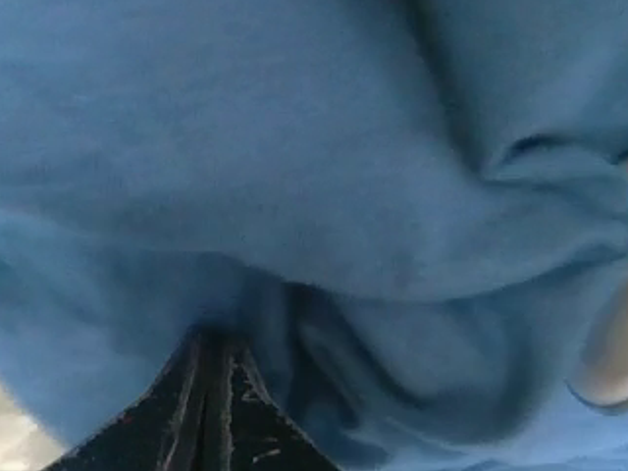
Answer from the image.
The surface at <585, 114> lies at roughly 4.5 in from the camera.
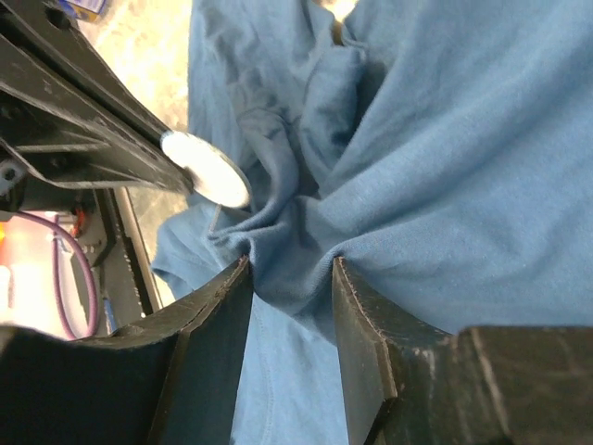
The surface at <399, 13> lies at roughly 7.2 in from the camera.
